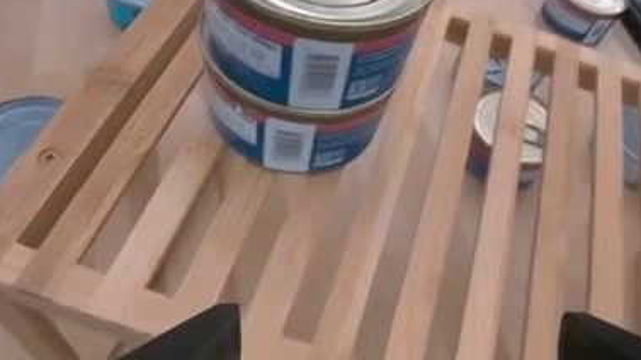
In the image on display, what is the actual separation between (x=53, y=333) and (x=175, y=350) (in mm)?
210

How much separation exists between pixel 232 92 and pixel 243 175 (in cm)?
4.1

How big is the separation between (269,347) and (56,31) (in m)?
0.431

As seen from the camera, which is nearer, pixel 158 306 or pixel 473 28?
pixel 158 306

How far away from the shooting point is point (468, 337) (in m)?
0.212

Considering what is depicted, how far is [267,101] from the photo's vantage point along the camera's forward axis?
205 millimetres

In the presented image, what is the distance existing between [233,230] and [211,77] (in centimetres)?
6.0

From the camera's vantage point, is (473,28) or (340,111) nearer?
(340,111)

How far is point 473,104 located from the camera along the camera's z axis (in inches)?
11.54

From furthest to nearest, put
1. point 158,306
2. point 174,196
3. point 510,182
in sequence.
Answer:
1. point 510,182
2. point 174,196
3. point 158,306

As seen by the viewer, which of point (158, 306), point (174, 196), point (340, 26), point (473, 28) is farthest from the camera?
point (473, 28)

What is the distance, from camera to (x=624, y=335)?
0.286 feet

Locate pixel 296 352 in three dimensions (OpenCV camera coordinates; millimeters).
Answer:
(-9, 63, 197)

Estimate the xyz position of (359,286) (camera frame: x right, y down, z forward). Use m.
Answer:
(0.016, 0.043, 0.218)

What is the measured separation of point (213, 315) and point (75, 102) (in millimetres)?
187

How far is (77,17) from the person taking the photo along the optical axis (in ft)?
1.739

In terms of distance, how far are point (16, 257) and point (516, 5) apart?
23.97 inches

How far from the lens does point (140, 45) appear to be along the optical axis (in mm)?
280

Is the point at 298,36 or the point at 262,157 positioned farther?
the point at 262,157

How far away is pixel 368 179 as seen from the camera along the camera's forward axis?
0.829ft

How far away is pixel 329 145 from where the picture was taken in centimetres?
22.4

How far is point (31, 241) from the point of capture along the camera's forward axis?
213 mm

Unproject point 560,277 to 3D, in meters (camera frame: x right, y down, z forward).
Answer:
(0.107, 0.044, 0.235)
